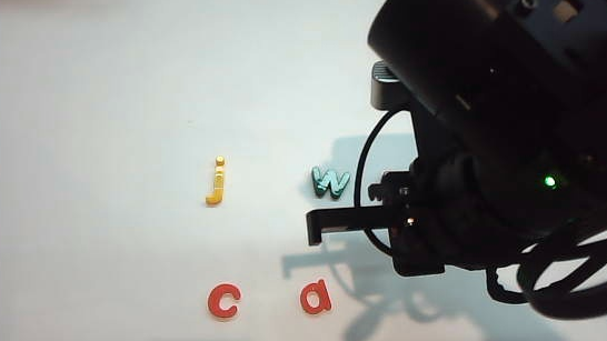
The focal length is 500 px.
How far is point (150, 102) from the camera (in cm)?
43.7
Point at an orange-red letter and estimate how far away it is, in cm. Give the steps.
Position in the image: (318, 287)
Opposite edges: (309, 283), (318, 313)
Size in pixels = sqrt((318 - 309)^2 + (313 - 283)^2) = 31 px
Actual size ≈ 2.3 cm
Distance from the camera = focal length * actual size / size in pixels = 500 * 2.3 / 31 = 37.1 cm
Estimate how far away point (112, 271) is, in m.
0.370
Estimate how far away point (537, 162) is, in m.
0.170
